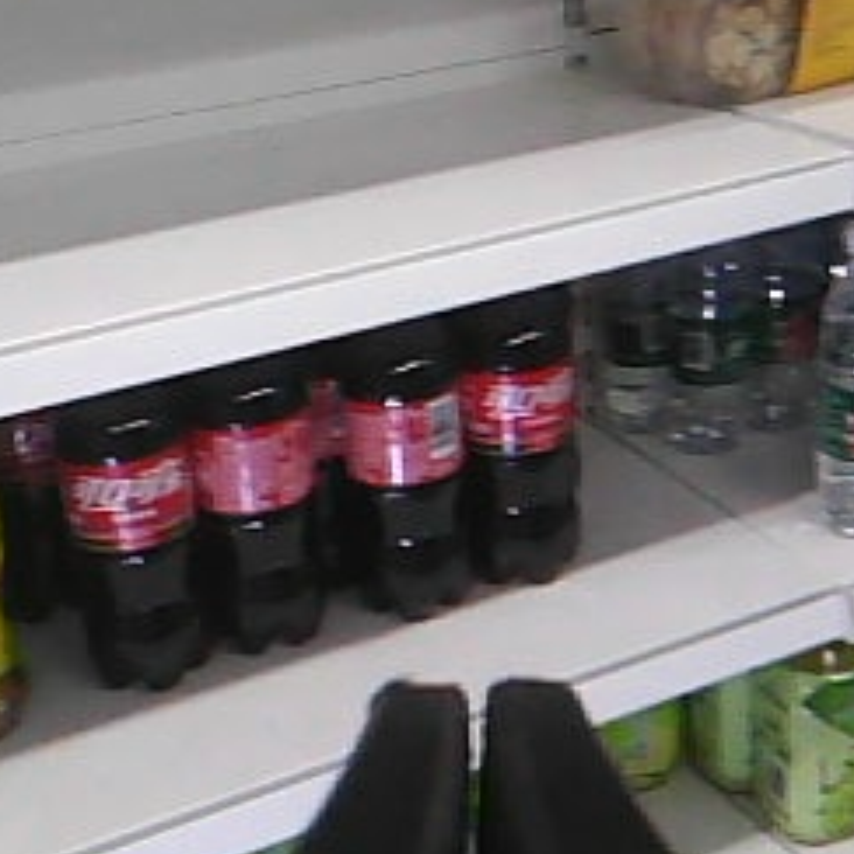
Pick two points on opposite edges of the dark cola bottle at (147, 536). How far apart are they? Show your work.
Actual size ~ 6.8 cm
Endpoints: (76, 547), (190, 531)
Size in pixels = sqrt((190 - 76)**2 + (547 - 531)**2) = 115 px
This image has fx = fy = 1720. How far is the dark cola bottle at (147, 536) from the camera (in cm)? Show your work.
Distance from the camera = focal length * actual size / size in pixels = 1720 * 6.8 / 115 = 101.7 cm
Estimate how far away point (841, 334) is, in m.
1.166
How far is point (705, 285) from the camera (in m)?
1.298
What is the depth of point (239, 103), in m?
1.192
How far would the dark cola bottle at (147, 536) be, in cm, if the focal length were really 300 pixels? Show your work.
Distance from the camera = focal length * actual size / size in pixels = 300 * 6.8 / 115 = 17.7 cm
